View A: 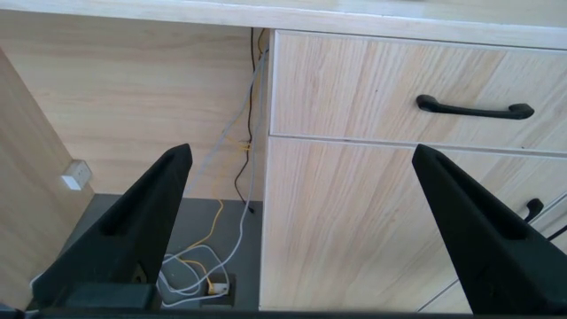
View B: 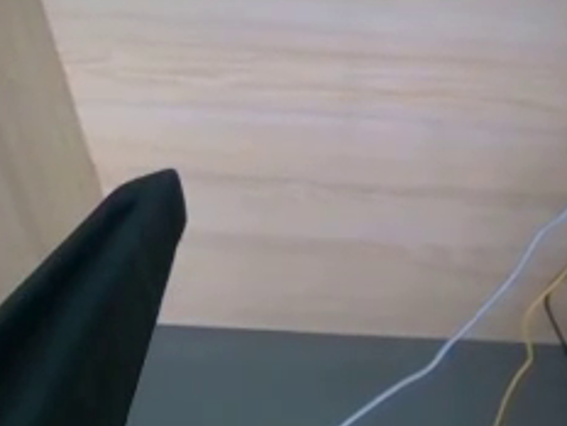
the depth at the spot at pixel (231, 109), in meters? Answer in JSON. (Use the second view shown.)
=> {"value_m": 1.054}
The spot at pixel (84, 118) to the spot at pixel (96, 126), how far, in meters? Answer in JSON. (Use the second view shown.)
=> {"value_m": 0.017}
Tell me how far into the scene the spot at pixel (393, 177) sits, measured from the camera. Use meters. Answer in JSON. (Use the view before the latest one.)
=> {"value_m": 0.414}
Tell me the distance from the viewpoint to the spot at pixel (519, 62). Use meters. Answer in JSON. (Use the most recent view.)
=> {"value_m": 0.936}
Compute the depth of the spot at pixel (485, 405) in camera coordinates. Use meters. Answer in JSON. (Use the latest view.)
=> {"value_m": 1.219}
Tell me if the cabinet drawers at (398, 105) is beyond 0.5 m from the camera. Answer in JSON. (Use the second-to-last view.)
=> {"value": false}
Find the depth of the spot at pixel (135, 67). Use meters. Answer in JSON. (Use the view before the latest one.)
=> {"value_m": 0.887}
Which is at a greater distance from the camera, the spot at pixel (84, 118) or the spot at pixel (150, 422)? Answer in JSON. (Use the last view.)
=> {"value": "spot at pixel (150, 422)"}
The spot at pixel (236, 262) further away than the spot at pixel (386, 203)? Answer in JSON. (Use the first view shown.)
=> {"value": true}
